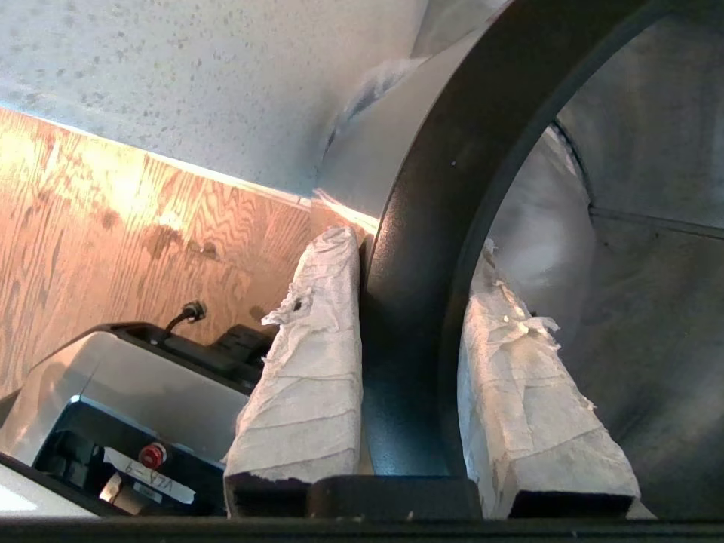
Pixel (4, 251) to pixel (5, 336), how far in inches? 6.6
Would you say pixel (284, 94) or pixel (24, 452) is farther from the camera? pixel (24, 452)
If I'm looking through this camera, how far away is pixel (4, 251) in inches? 36.6
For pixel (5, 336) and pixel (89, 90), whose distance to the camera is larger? pixel (5, 336)
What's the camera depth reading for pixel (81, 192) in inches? 35.0
